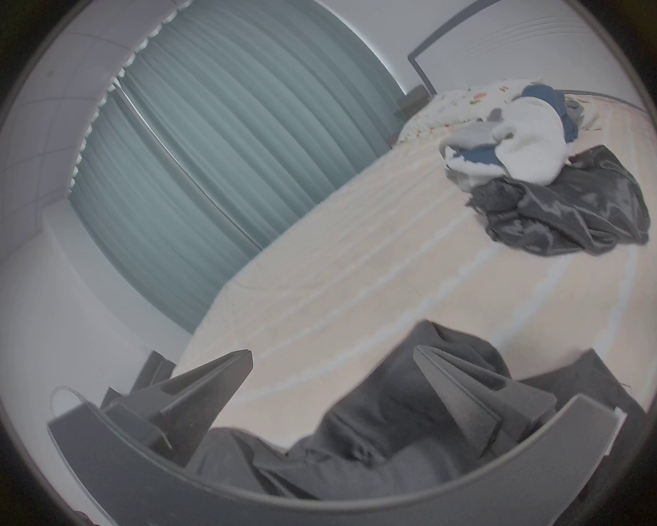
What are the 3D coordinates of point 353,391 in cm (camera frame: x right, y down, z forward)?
(2.5, 12.6, 15.1)

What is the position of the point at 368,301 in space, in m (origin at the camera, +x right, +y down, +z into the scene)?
(0.056, 0.053, 0.240)

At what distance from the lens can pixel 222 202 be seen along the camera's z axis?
4.134 ft

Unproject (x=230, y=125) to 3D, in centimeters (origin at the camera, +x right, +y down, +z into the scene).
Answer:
(-71.7, -101.8, 100.3)

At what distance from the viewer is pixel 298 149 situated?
115.6 centimetres

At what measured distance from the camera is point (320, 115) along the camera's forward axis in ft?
3.52

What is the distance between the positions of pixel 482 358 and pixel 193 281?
6.971 feet

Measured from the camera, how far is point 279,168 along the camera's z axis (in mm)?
1200

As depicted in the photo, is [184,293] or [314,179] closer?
[314,179]

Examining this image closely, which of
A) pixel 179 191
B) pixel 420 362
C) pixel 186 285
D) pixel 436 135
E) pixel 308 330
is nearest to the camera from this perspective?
pixel 420 362

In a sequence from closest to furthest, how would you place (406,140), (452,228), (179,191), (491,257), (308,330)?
(491,257) → (452,228) → (308,330) → (406,140) → (179,191)

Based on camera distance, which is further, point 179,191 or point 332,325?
point 179,191

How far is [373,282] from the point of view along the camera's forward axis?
10.33 inches

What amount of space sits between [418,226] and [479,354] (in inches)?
9.04

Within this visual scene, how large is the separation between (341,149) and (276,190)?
578mm

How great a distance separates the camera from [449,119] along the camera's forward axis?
49.9cm

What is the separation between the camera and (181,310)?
5.796 ft

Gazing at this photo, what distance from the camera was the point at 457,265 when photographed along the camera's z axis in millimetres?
180

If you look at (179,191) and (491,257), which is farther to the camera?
(179,191)

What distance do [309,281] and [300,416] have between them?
28.3 centimetres

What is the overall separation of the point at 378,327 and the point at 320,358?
0.291ft

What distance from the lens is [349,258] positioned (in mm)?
364

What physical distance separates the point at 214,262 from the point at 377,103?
1.96m
